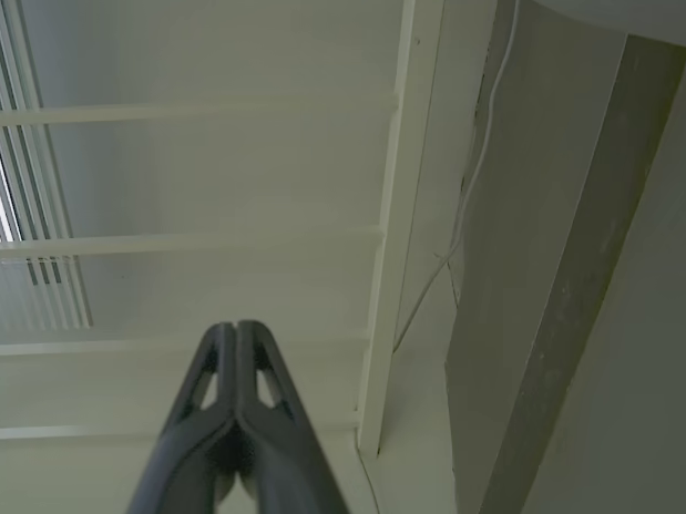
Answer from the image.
Which is at less depth: the spot at (577, 48) or the spot at (436, 156)?
spot at (577, 48)
Work out how far the spot at (122, 389) is from the camera's viewpoint. (in inches) Leave out the unit.
37.6
Can you tell how far the spot at (420, 472) is from the camera? (in inches) Leave out the unit.
40.6
Give the depth of the spot at (151, 404) relative to the camera. (in inches) Leave out the unit.
37.8
Distance of the spot at (125, 448) from the lens? (in inches) Leave out the unit.
36.9
